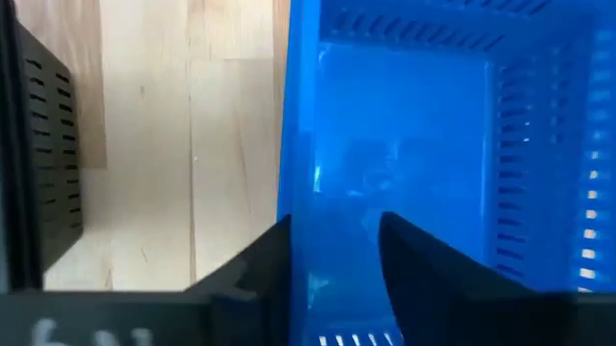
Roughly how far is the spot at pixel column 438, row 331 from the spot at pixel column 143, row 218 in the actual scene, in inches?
6.0 inches
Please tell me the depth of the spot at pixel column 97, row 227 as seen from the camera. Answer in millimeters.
168 millimeters
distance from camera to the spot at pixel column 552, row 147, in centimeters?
15.5 centimeters
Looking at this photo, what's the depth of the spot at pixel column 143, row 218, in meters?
0.169 meters
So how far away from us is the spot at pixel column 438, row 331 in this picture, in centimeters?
6.7 centimeters
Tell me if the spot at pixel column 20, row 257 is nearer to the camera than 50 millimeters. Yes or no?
no
